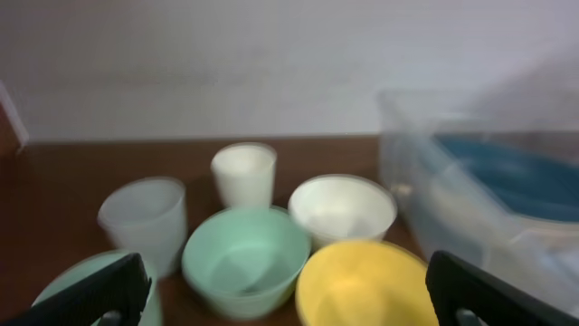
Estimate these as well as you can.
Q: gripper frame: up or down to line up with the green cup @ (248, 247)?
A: down
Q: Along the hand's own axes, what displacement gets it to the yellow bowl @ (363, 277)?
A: 7.3 cm to the right, then 15.9 cm down, then 14.2 cm forward
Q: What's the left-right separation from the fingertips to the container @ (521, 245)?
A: 13.4 cm to the right
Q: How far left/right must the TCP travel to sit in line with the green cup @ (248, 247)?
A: 4.8 cm to the left
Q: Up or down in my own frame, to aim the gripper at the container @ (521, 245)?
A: down
